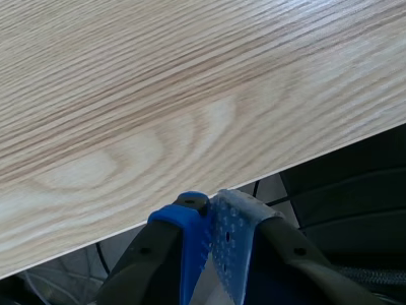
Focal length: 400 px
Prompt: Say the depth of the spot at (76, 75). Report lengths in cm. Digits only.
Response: 16.4

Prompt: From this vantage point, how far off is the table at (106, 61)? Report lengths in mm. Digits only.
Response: 163

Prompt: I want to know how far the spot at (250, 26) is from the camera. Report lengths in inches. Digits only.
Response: 6.3

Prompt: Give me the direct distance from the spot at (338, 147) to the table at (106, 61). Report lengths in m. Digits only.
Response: 0.097

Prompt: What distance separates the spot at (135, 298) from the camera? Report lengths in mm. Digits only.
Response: 72

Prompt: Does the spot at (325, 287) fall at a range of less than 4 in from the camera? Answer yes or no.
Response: yes

